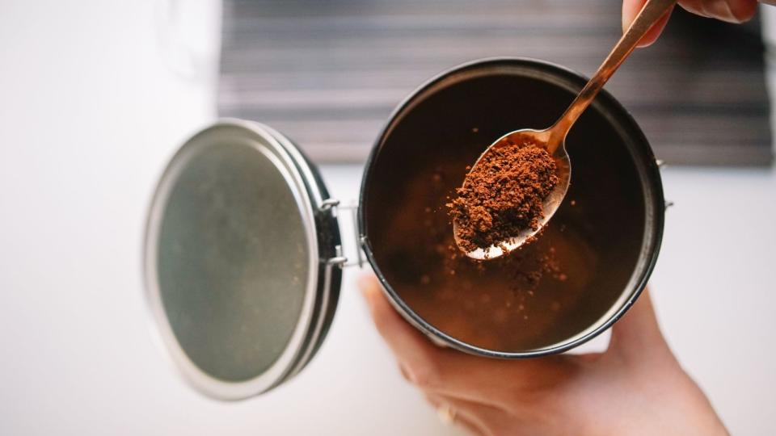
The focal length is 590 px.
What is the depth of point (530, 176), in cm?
18.1
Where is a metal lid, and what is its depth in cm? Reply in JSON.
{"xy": [239, 261], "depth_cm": 21.9}
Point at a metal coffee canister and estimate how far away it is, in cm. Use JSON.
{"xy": [293, 252], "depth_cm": 20.4}
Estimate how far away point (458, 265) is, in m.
0.224
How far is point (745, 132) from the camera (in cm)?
27.9
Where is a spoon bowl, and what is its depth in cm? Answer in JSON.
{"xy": [548, 199], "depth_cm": 19.0}
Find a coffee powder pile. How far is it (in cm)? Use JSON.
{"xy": [503, 194], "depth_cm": 17.9}
